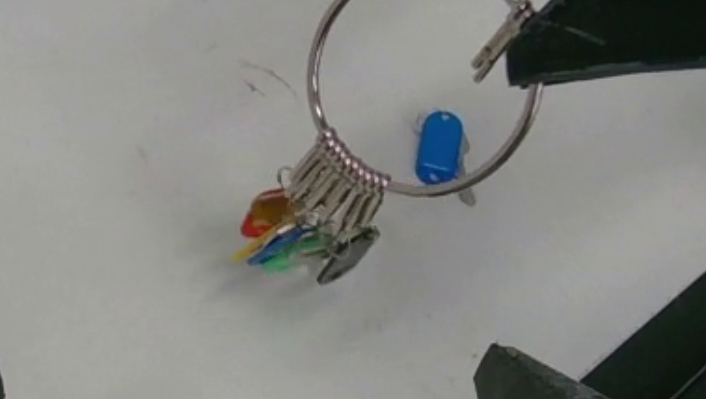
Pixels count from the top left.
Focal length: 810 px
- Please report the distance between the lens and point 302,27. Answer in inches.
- Roughly 19.5 inches.
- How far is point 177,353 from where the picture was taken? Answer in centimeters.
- Roughly 37.0 centimeters.
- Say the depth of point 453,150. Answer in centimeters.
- Close to 46.5 centimeters.
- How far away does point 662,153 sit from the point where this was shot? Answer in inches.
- Close to 20.1 inches.
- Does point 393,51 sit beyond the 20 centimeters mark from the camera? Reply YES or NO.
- YES.
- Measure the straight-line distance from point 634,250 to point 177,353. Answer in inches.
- Somewhere around 10.2 inches.
